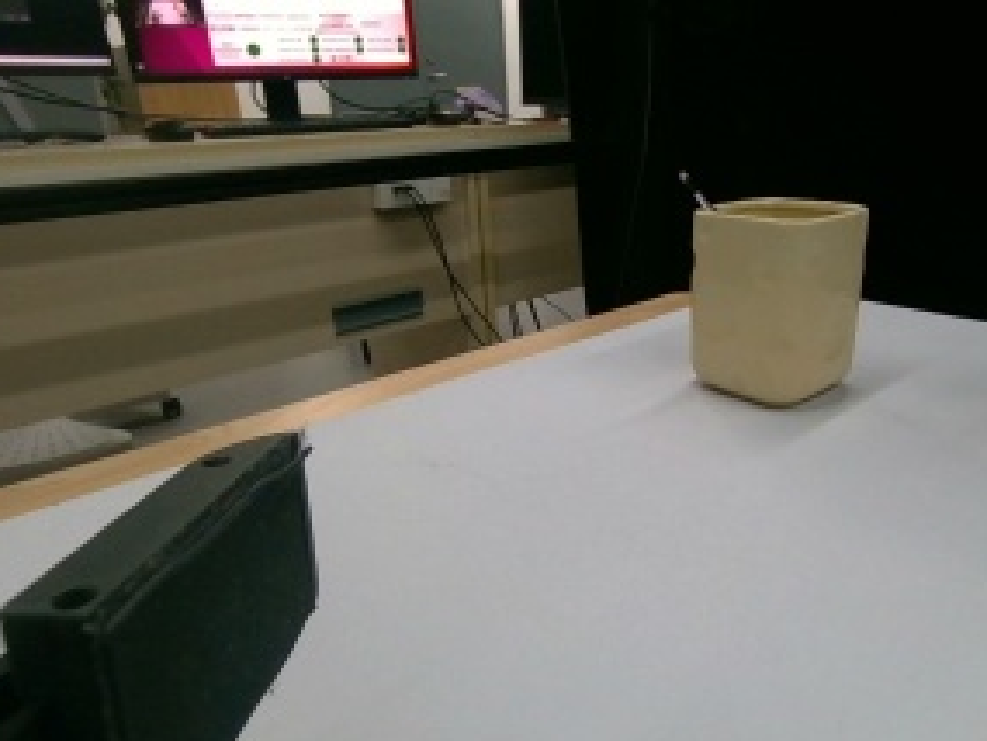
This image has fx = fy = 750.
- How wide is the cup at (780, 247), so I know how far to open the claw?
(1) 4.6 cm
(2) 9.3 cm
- (2) 9.3 cm
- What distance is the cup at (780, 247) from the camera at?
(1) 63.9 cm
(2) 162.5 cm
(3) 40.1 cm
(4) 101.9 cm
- (3) 40.1 cm
